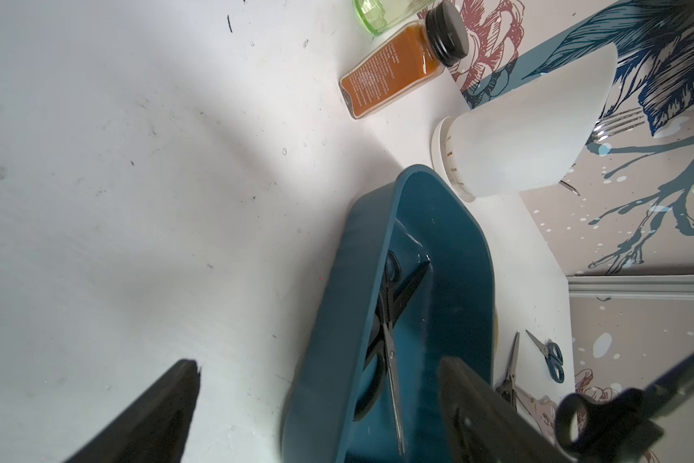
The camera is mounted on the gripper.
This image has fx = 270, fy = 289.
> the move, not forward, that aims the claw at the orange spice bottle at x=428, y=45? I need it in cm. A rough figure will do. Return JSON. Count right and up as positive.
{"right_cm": 8, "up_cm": 10}
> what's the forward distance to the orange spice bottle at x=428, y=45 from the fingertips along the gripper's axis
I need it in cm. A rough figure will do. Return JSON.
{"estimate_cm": 18}
